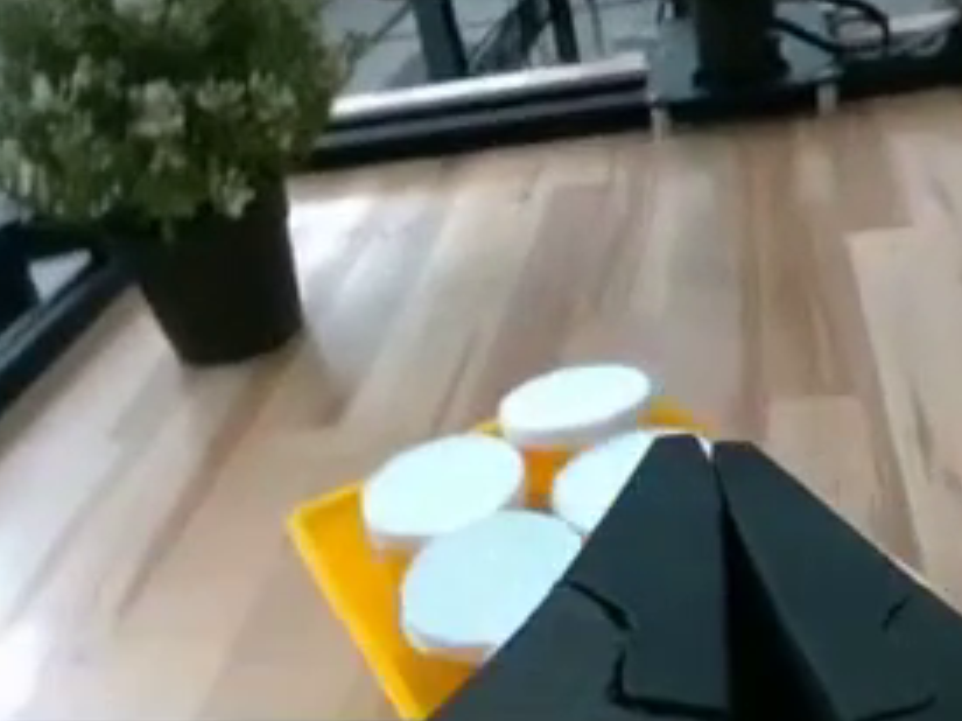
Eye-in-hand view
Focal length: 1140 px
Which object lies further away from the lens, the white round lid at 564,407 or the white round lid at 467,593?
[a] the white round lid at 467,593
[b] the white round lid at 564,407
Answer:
[b]
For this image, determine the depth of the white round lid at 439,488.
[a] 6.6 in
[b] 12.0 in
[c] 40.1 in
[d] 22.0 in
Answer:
[b]
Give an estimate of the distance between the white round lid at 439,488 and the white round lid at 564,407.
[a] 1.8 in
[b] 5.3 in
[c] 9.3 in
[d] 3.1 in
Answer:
[a]
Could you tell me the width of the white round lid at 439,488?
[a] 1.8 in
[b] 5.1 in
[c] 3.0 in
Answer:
[a]
